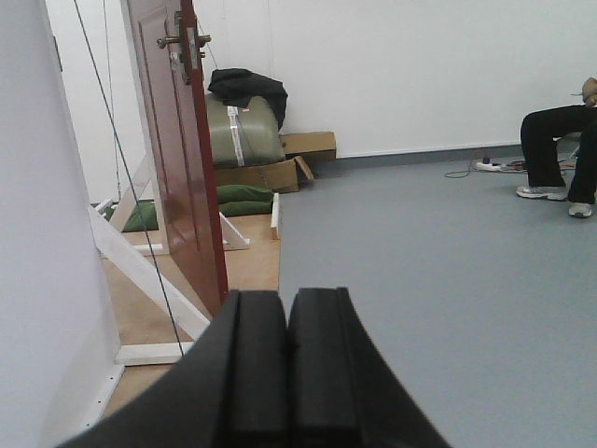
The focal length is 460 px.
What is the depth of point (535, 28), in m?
3.632
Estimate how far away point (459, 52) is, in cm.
369.9
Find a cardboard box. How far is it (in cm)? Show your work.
Pixel: (315, 147)
Opposite edges: (307, 132), (309, 162)
Size in pixels = sqrt((309 - 307)^2 + (162 - 132)^2) = 30 px
Actual size: about 24.1 cm
Depth = focal length * actual size / size in pixels = 460 * 24.1 / 30 = 369.5 cm
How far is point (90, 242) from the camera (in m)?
1.477
